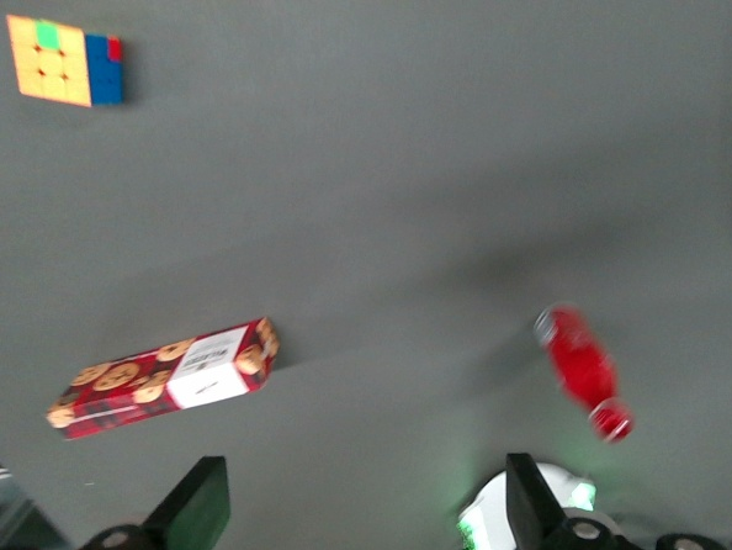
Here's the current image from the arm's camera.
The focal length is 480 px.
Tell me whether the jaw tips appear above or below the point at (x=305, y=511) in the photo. Above
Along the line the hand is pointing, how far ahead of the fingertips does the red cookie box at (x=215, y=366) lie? 31.5 cm
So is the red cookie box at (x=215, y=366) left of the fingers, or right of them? Left
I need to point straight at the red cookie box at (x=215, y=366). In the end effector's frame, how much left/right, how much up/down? 17.2 cm to the left and 6.6 cm down
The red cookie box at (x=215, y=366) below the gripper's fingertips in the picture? No
